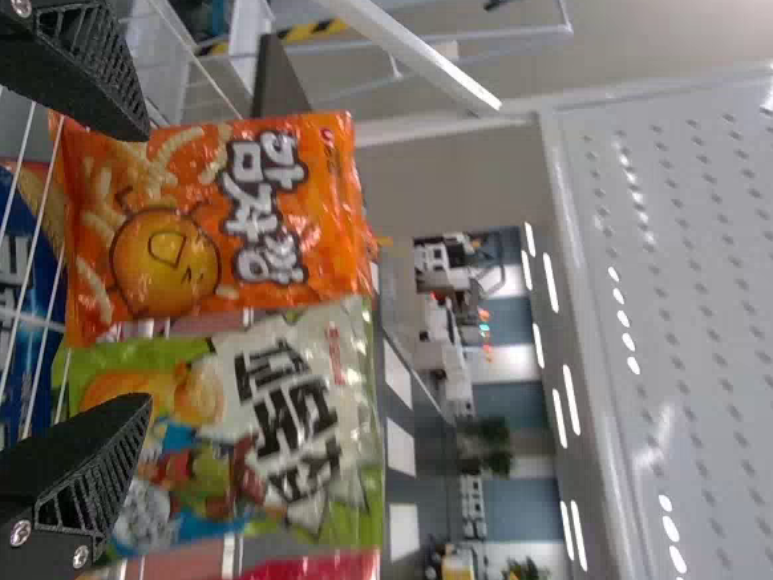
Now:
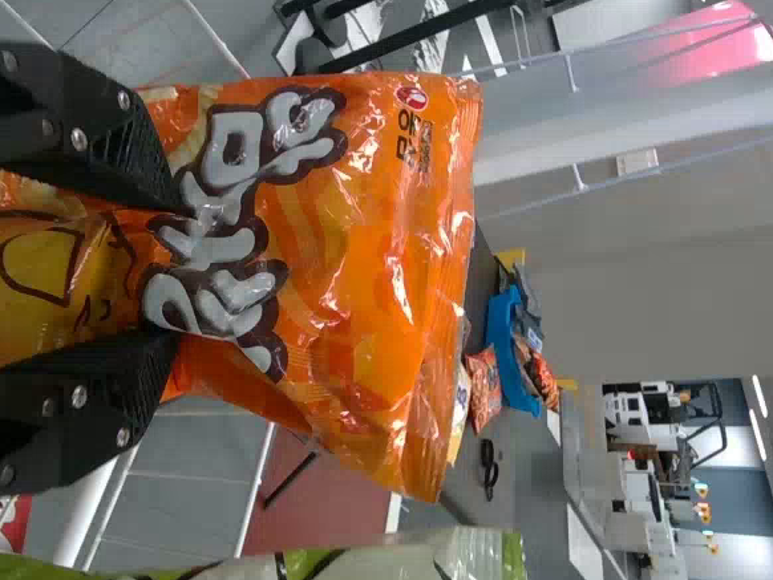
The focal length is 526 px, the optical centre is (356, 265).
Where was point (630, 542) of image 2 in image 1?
[431, 362]
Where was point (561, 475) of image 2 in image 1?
[379, 317]
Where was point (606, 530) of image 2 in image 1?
[413, 355]
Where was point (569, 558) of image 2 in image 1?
[385, 380]
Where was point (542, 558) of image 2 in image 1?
hidden
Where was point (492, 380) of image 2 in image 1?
hidden
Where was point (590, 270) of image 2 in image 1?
[403, 147]
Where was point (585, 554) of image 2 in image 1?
[397, 375]
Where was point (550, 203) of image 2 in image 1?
[372, 87]
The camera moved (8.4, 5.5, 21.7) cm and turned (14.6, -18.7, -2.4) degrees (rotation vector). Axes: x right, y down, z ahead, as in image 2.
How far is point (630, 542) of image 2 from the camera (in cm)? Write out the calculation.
Same point in image 1: (431, 362)
Lens distortion: small
With the camera's turn undone = (431, 362) rotated by (-14.6, 18.7, 2.4) degrees = (631, 541)
Disparity in x = 631 - 630 = 1 px, too small to triangulate
Depth ~ 581.7 cm
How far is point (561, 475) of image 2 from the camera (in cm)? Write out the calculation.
Same point in image 1: (379, 317)
Lens distortion: small
With the camera's turn undone = (379, 317) rotated by (-14.6, 18.7, 2.4) degrees = (563, 475)
Disparity in x = 563 - 561 = 2 px, too small to triangulate
Depth ~ 516.8 cm
